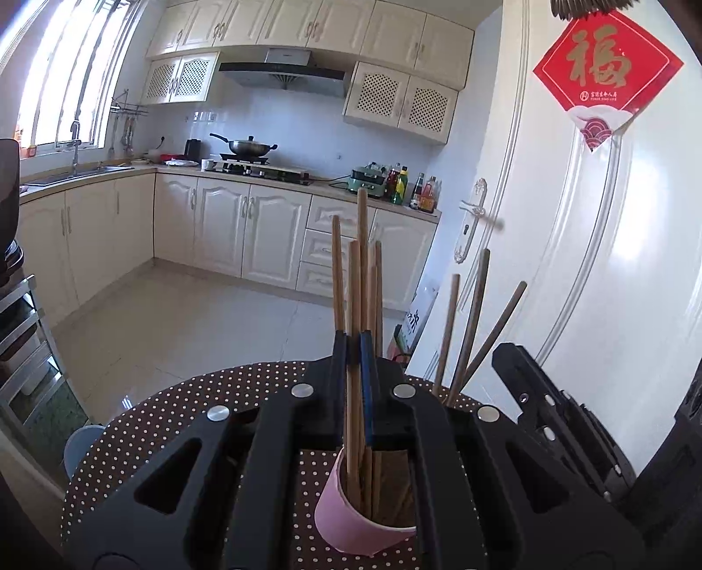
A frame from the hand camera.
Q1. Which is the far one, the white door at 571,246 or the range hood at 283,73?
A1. That would be the range hood.

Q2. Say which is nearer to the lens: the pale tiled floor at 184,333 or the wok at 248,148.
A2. Looks like the pale tiled floor.

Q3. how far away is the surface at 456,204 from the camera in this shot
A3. I'd say 1.44 m.

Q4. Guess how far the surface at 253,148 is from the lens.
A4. Close to 1.65 m.

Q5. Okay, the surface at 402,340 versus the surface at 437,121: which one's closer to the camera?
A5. It's the surface at 402,340.

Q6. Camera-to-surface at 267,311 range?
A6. Around 1.61 m.

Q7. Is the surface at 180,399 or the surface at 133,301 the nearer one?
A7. The surface at 180,399 is closer to the camera.

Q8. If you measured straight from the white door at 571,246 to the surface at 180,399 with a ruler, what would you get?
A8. Around 0.62 m, point to point.

